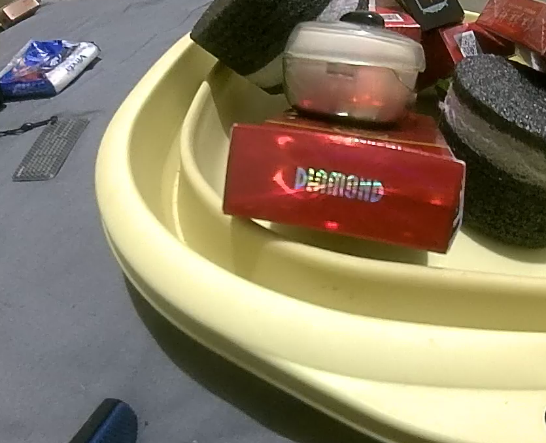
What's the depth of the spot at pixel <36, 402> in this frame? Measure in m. 0.095
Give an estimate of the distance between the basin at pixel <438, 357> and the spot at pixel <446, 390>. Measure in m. 0.006
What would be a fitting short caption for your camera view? Assorted items in a yellow tub
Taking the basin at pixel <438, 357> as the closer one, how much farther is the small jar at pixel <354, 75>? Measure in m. 0.038
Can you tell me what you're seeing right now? A pale yellow plastic tub on a grey cloth surface holds shiny red boxes, a small clear lidded container and black sponge-like pieces, with a few other items lying outside it.
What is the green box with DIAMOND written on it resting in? The box marked DIAMOND is red, not green, and it is resting in a pale yellow plastic tub.
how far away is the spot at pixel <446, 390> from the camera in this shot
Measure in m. 0.059
